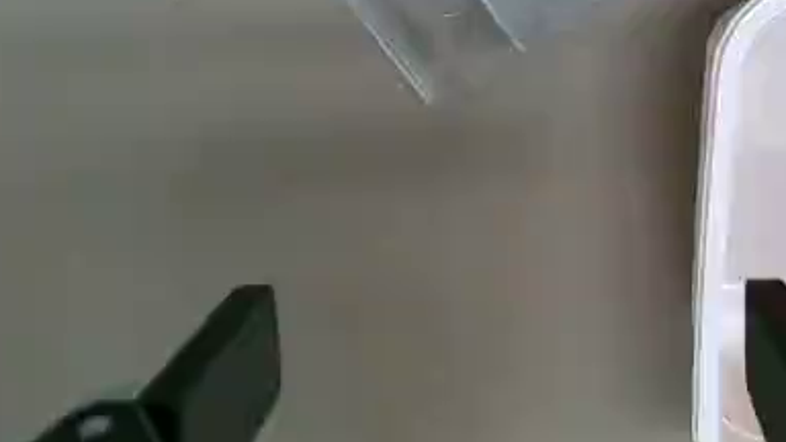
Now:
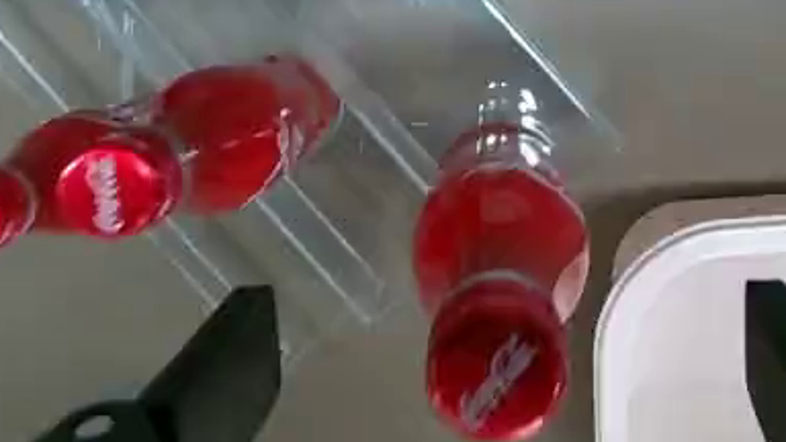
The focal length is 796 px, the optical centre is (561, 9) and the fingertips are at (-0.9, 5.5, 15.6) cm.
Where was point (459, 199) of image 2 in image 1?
out of view
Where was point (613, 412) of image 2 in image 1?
[722, 153]
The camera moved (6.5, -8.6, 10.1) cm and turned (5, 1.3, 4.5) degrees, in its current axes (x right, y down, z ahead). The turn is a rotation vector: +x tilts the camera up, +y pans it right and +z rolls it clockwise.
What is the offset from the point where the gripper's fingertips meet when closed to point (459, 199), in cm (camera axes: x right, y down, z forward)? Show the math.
Same point in image 1: out of view, so can't triangulate
Depth ≈ 21.8 cm
Right of the camera = (x - centre x) × depth / focal length = (459 - 561) × 21.8 / 796 = -2.8 cm
Down from the camera = (y - centre y) × depth / focal length = (199 - 9) × 21.8 / 796 = 5.2 cm
From the fingertips = (right, down, depth) - fingertips = (-2.8, 5.2, 21.8) - (-0.9, 5.5, 15.6) = (-1.9, -0.3, 6.2) cm
Between the fingers? no
